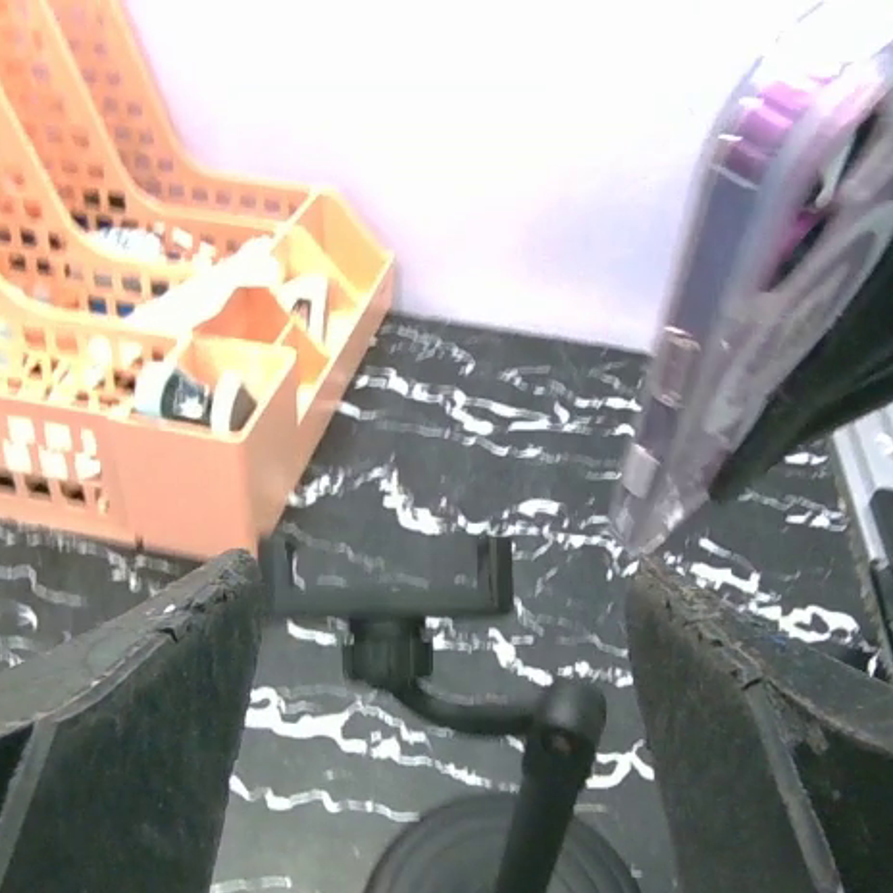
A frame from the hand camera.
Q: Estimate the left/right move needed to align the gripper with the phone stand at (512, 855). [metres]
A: right: 0.021
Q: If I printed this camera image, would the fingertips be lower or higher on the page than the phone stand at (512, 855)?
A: higher
